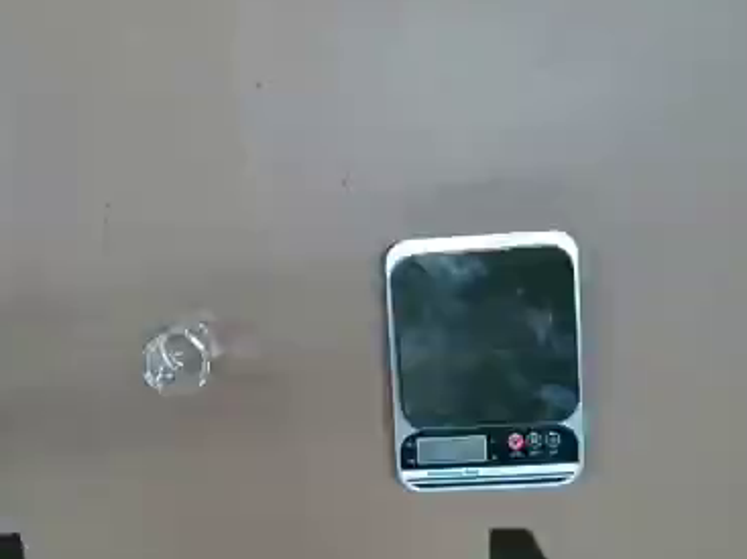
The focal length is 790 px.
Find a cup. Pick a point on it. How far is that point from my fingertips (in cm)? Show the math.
Where the fingertips would meet: pixel (264, 535), depth ~ 15.6 cm
Cup: pixel (178, 360), depth ~ 64.6 cm
Ahead = object depth - fingertip depth = 64.6 - 15.6 = 49.0 cm
Right of the fingertips ~ -9.8 cm
Down from the fingertips ~ 2.8 cm
Distance = sqrt(ahead**2 + right**2 + down**2) = sqrt(49.0**2 + (-9.8)**2 + 2.8**2) = 50.0 cm
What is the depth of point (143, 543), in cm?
67.1
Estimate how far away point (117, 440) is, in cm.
66.1
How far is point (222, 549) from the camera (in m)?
0.667
